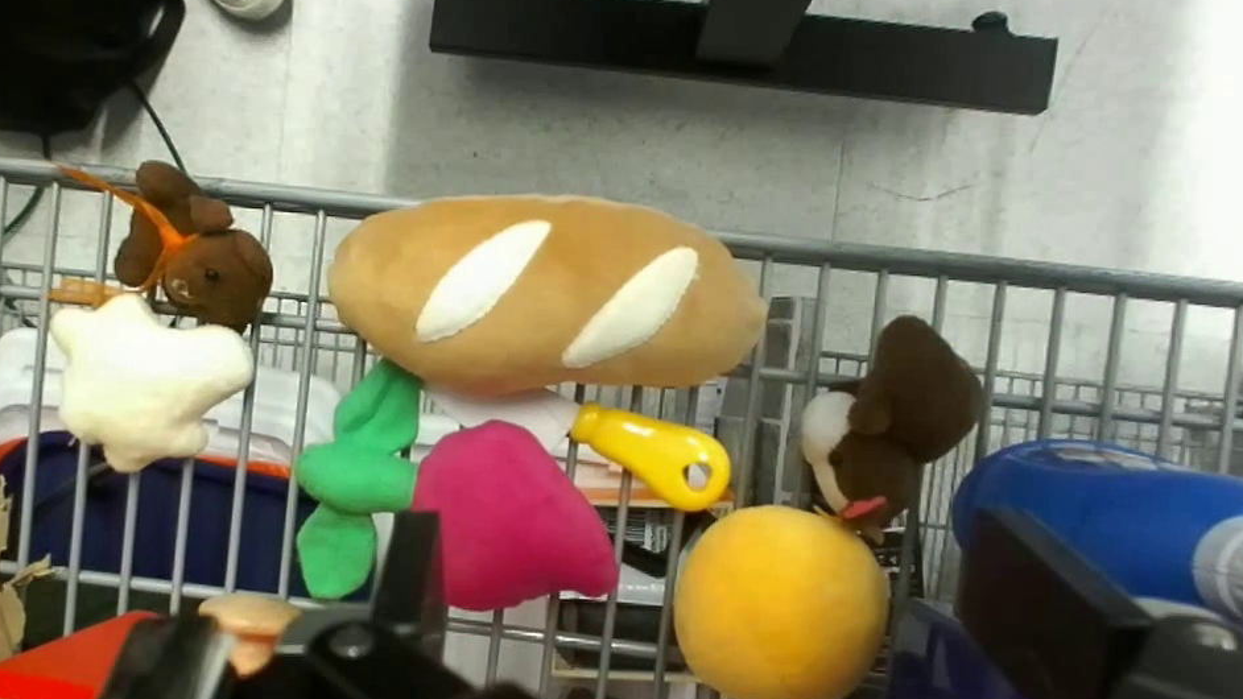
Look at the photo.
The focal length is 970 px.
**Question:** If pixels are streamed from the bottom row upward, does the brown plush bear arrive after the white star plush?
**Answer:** yes

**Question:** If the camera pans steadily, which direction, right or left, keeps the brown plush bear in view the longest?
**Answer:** left

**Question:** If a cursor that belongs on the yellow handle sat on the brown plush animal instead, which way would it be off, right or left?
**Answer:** right

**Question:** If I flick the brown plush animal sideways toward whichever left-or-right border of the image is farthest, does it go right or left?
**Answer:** left

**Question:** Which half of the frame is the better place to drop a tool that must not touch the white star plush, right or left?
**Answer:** right

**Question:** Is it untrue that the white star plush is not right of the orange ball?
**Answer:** no

